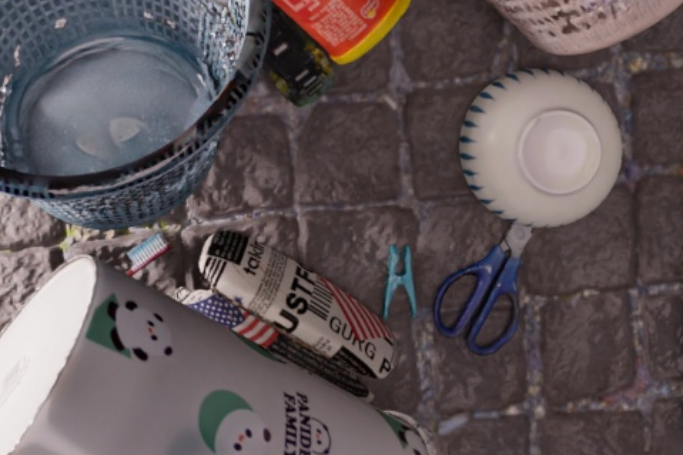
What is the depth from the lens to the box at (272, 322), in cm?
93.9
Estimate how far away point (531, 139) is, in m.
0.90
